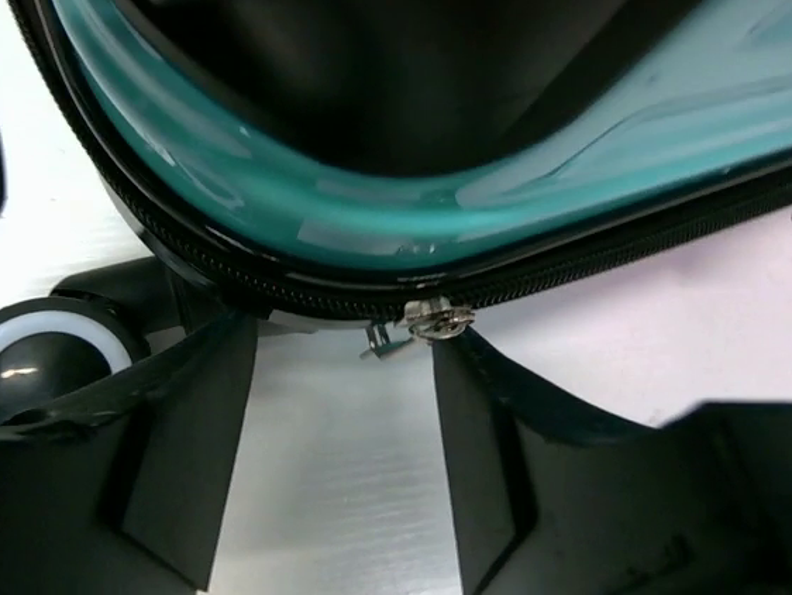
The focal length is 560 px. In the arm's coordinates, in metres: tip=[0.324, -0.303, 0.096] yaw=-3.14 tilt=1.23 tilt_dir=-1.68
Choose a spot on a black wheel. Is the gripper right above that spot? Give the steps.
Black wheel: at (48, 347)
Where the gripper would land: (341, 323)
Offset right in the picture ≈ -0.076 m
Offset up in the picture ≈ -0.007 m
Picture right, in the arm's axes = (cos(yaw), sin(yaw)) = (cos(-3.14), sin(-3.14)) = (-1.000, -0.002)
Picture up, in the arm's axes = (-sin(yaw), cos(yaw)) = (0.002, -1.000)
Move = offset right * picture right + offset up * picture up = -0.076 * (-1.000, -0.002) + (-0.007) * (0.002, -1.000) = (0.076, 0.007) m
New position = tip + move = (0.324, -0.303) + (0.076, 0.007) = (0.400, -0.296) m
Distance to move = sqrt(0.076^2 + 0.007^2) = 0.076 m
Lined up (within 0.02 m)? 0.076 >= 0.02, so no
